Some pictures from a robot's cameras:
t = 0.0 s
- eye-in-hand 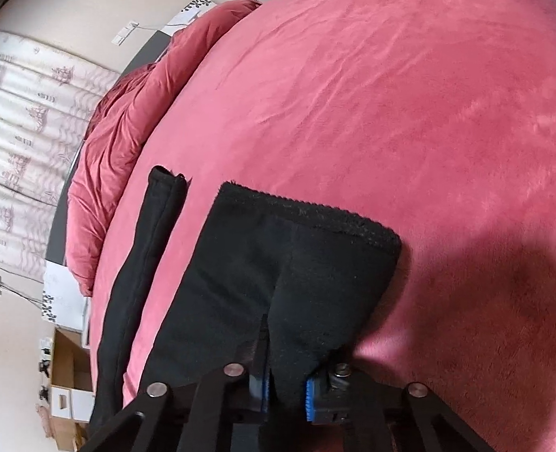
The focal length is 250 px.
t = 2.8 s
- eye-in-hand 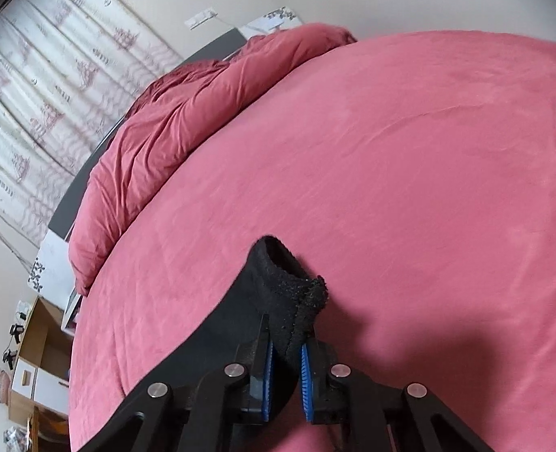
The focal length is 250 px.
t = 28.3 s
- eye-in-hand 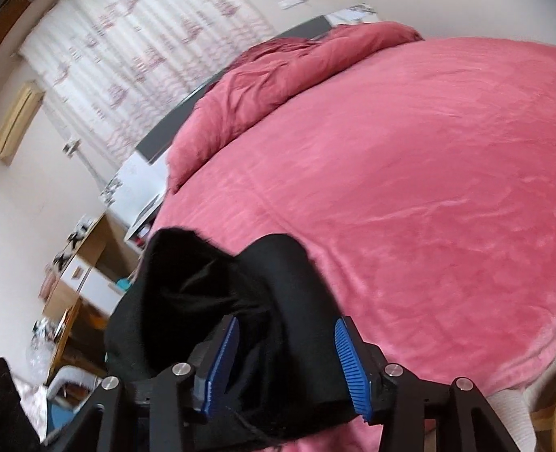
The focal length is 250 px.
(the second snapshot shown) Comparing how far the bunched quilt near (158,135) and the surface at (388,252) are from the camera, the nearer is the surface at (388,252).
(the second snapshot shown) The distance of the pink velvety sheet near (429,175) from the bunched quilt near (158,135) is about 91cm.
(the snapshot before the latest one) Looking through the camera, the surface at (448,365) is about 11cm away.
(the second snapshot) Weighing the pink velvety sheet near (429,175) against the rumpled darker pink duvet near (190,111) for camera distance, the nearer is the pink velvety sheet.
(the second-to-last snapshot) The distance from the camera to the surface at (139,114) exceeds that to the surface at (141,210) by 15cm.
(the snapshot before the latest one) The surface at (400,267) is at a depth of 17cm.
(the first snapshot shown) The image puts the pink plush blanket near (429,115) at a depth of 10cm.
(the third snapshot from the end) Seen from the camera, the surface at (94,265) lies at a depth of 90cm.
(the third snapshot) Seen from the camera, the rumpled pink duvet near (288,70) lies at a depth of 106cm.
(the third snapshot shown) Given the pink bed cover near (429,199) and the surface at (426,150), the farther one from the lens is the surface at (426,150).
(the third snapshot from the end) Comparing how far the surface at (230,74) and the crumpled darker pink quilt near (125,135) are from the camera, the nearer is the surface at (230,74).
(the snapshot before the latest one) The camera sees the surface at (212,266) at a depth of 32cm.
